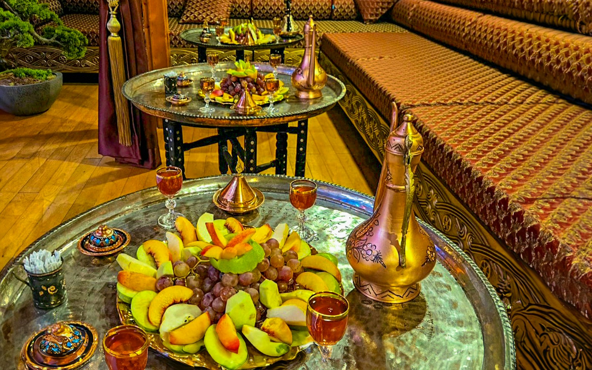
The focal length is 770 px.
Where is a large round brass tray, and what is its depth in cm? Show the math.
Position in the image: (225, 115)
Opposite edges: (124, 94), (337, 101)
Apparent size = √((337 − 124)² + (101 − 94)²) = 213 px
Physical size ≈ 65.1 cm
Depth = focal length × physical size / apparent size = 770 × 65.1 / 213 = 235.3 cm
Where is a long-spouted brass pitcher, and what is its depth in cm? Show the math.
Position in the image: (393, 228)
Opposite edges: (384, 300), (408, 114)
Apparent size = √((408 − 384)² + (300 − 114)²) = 188 px
Physical size ≈ 36.8 cm
Depth = focal length × physical size / apparent size = 770 × 36.8 / 188 = 150.7 cm
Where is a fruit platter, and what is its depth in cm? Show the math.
Position in the image: (252, 82)
Opposite edges: (200, 90), (289, 89)
Apparent size = √((289 − 200)² + (90 − 89)²) = 89 px
Physical size ≈ 27.7 cm
Depth = focal length × physical size / apparent size = 770 × 27.7 / 89 = 239.7 cm
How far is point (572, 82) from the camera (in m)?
2.484
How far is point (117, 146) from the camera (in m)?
2.892
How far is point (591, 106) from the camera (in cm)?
248.6
